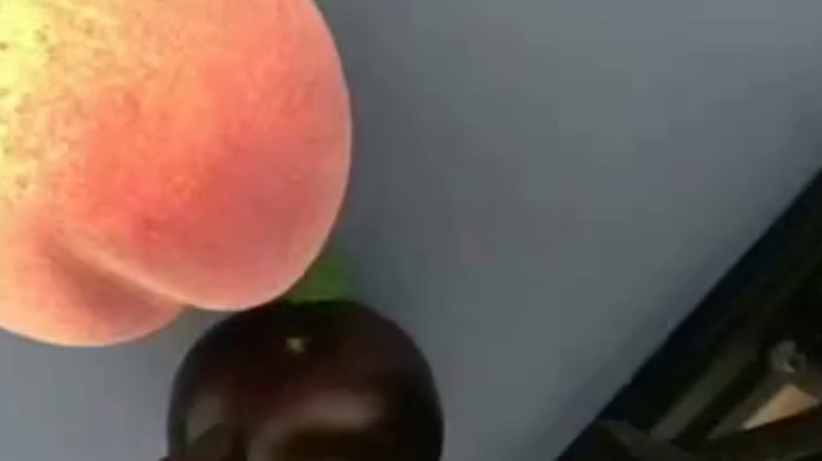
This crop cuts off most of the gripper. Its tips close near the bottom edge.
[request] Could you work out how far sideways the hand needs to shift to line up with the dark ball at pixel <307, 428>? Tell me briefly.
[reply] That's 1.8 centimeters left.
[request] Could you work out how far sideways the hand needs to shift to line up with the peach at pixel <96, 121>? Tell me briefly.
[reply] 4.2 centimeters left or so.
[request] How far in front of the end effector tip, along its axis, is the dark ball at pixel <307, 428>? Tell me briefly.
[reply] Something like 2.8 centimeters.
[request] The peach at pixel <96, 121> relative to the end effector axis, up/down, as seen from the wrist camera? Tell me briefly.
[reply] Just 4.7 centimeters up.
